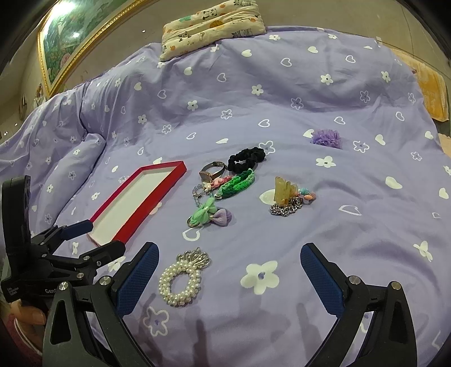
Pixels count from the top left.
Question: distance from camera to the purple fluffy clip located at (327, 138), in millimetres? A rough figure will do. Don't use digits.
Answer: three hundred thirty-two millimetres

Question: Estimate the actual length of the black scrunchie. Use millimetres. A rough figure will do. Don't use digits.
Answer: eighty-eight millimetres

